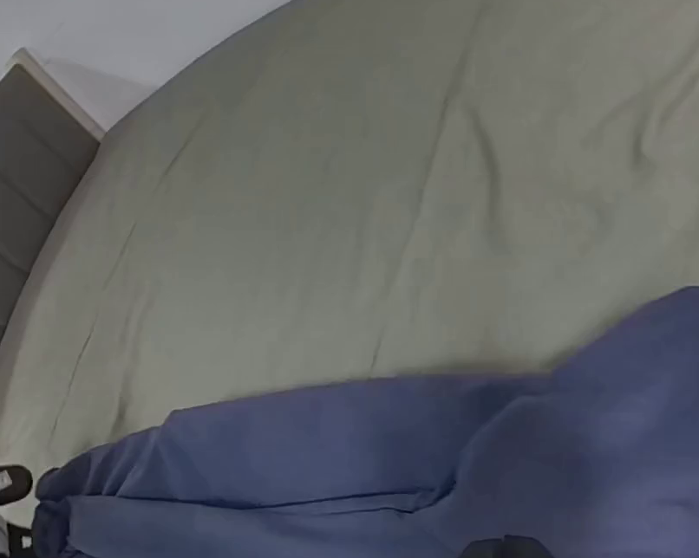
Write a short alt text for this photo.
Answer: A piece of blue fabric lies along the edge of a wrinkled, greenish-grey cloth surface.
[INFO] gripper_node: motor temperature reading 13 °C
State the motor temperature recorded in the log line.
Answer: The recorded motor temperature is 13 °C.
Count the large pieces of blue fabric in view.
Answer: Just one.
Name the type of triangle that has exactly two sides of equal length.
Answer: It is called an isosceles triangle.
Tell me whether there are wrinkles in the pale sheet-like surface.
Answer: Yes, the pale surface has several visible creases.
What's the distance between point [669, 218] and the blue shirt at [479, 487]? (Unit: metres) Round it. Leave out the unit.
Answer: 0.20
